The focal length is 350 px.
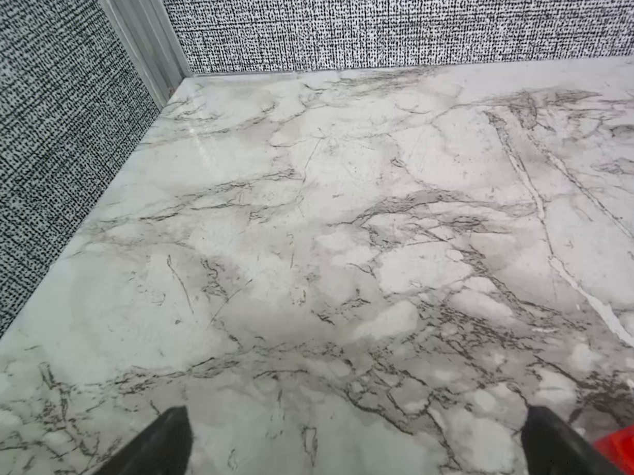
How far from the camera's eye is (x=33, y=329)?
8.99 inches

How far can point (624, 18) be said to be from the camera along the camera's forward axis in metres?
0.320

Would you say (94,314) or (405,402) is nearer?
(405,402)

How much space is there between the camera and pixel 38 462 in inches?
7.21

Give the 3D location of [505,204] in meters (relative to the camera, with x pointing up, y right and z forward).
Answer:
(0.021, 0.129, 0.223)

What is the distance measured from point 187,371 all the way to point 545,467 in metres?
0.170

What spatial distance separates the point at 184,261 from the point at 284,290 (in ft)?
0.247

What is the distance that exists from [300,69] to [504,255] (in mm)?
316

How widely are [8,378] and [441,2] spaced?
449mm

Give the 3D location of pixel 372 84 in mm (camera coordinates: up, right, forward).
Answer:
(141, 57, 333)

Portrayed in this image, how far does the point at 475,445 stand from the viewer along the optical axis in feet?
0.497

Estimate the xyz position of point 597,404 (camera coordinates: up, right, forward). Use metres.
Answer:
(-0.072, 0.131, 0.151)

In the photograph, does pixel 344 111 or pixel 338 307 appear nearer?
pixel 338 307

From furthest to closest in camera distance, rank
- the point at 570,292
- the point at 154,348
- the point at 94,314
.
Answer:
the point at 94,314, the point at 154,348, the point at 570,292

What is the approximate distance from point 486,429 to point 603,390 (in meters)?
0.060

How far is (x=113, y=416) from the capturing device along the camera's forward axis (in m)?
0.189

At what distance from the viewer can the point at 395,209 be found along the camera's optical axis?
23.7 centimetres

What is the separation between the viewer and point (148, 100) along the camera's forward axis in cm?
43.2

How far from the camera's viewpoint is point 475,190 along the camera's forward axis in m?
0.235

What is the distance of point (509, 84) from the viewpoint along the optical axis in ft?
0.982

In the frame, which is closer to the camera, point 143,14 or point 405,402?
point 405,402

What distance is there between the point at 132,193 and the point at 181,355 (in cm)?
14.8

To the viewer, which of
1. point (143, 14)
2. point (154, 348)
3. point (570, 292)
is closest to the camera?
point (570, 292)
